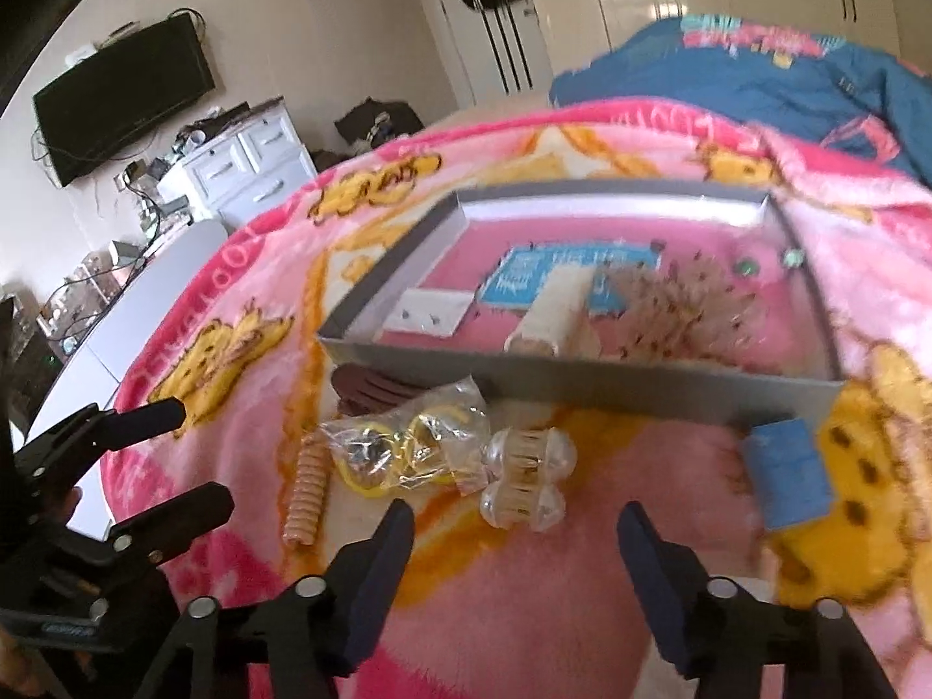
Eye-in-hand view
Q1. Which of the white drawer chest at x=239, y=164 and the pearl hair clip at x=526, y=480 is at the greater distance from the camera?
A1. The white drawer chest.

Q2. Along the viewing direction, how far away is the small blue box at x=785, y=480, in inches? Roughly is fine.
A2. Approximately 5in.

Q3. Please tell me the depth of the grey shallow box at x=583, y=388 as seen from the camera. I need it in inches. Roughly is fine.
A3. Approximately 7in.

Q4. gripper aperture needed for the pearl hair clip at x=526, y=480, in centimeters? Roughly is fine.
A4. Approximately 3cm.

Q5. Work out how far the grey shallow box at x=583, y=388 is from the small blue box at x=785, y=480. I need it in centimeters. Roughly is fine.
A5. Approximately 10cm.

